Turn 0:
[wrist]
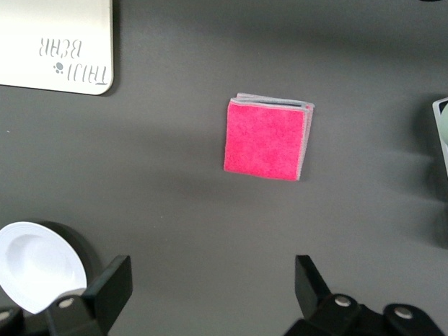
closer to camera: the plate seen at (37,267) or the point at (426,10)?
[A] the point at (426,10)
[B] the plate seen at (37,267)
[A]
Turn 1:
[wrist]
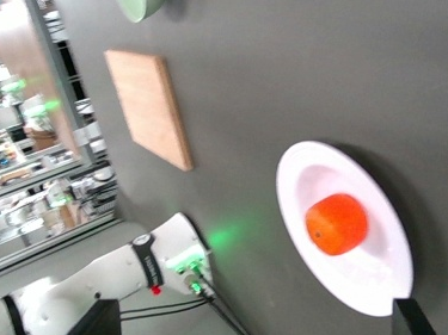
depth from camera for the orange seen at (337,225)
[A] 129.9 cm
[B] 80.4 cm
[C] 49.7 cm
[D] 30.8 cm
[C]
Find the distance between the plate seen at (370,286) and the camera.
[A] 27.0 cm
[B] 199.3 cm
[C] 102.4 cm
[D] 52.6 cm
[D]
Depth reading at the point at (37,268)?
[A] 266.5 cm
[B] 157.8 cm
[B]
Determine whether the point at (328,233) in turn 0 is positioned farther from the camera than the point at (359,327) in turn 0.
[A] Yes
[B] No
[A]
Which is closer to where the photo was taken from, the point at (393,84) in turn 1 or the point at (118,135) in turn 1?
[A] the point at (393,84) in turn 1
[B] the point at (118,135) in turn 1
[A]
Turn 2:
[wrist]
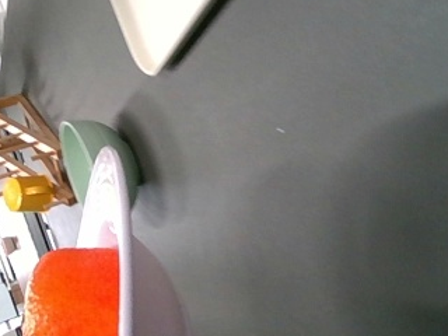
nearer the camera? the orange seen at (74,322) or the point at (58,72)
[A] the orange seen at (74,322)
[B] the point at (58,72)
[A]
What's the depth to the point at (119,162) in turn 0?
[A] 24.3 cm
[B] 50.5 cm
[B]
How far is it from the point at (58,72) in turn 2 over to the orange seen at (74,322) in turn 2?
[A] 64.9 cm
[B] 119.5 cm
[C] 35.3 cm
[A]
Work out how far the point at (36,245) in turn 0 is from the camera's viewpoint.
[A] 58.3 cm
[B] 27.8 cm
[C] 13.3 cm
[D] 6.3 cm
[A]
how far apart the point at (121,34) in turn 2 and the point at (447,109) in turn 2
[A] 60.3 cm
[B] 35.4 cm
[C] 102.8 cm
[B]
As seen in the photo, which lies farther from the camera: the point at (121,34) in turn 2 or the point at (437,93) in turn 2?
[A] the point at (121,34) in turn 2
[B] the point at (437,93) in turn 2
[A]
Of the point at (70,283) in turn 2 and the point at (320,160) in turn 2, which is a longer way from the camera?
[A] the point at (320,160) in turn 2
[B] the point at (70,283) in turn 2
[A]
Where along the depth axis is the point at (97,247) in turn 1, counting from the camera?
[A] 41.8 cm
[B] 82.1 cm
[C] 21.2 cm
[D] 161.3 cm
[D]
